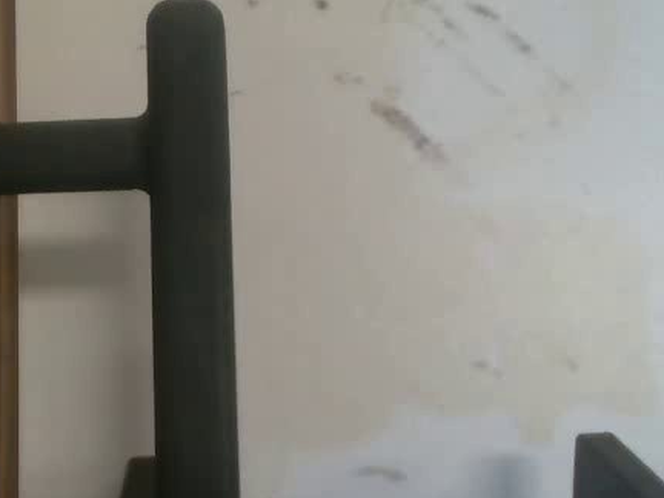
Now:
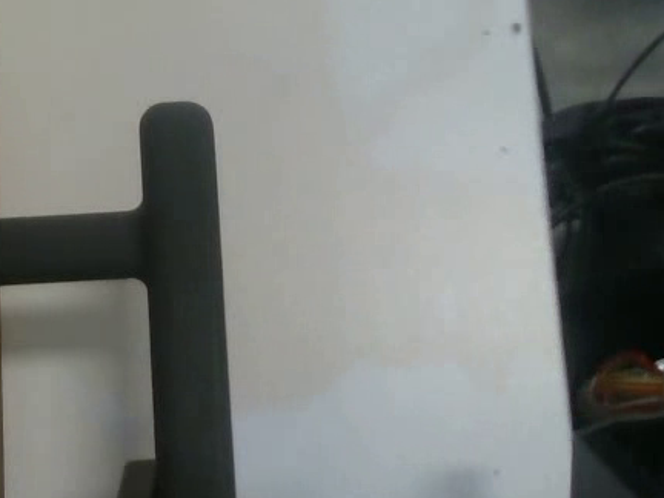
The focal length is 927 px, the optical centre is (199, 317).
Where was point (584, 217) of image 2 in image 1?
out of view
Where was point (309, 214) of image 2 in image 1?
out of view
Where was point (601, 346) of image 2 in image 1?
out of view
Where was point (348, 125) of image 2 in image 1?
out of view
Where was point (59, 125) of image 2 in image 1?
out of view
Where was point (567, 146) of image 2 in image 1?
out of view
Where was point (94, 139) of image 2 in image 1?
out of view
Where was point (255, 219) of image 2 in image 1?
out of view
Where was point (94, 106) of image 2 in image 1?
out of view
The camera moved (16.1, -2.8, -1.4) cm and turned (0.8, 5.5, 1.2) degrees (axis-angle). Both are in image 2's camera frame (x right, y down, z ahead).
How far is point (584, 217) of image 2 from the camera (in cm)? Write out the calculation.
Match in image 1: out of view, so can't triangulate
Estimated depth ≈ 62.2 cm
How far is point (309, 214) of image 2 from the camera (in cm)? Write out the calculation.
Match in image 1: out of view, so can't triangulate
Estimated depth ≈ 25.4 cm
